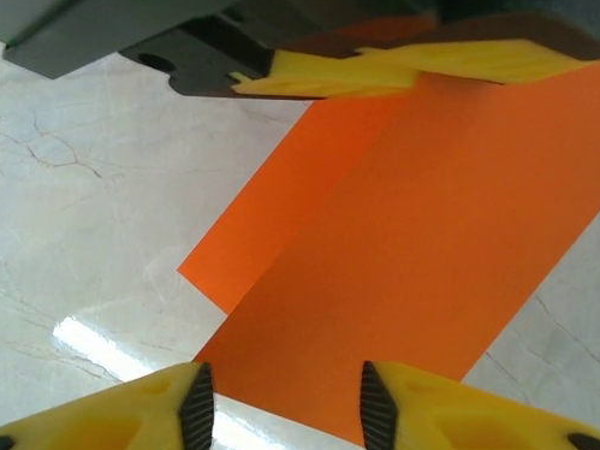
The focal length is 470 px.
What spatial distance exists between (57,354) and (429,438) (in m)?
0.150

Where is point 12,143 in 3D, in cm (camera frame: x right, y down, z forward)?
(-11.2, -3.2, 17.7)

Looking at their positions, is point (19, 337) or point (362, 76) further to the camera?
point (19, 337)

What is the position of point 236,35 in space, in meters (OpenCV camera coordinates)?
(-0.009, -0.027, 0.066)

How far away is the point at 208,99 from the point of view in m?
0.171

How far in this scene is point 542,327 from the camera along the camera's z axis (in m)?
0.154

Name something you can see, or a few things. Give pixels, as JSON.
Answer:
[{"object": "paper", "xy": [441, 230]}]

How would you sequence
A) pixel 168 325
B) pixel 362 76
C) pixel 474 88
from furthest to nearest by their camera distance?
1. pixel 168 325
2. pixel 474 88
3. pixel 362 76

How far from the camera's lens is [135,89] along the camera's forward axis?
174mm

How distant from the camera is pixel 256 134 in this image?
16.8 cm

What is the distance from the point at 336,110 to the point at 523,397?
0.111m

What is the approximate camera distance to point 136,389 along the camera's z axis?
0.077m

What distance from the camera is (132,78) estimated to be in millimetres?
174

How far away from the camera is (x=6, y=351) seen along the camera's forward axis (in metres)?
0.171

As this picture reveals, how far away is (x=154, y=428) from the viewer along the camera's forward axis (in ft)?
0.212

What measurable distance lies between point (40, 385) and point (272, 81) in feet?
0.500
